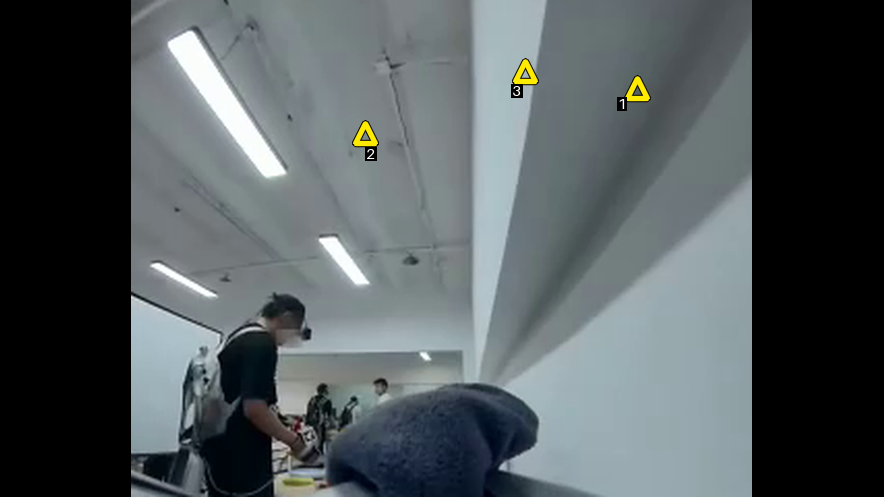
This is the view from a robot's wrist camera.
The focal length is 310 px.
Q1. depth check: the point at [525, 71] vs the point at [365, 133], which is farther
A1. the point at [365, 133]

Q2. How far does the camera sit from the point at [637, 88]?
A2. approximately 0.317 m

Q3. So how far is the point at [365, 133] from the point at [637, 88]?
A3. approximately 2.472 m

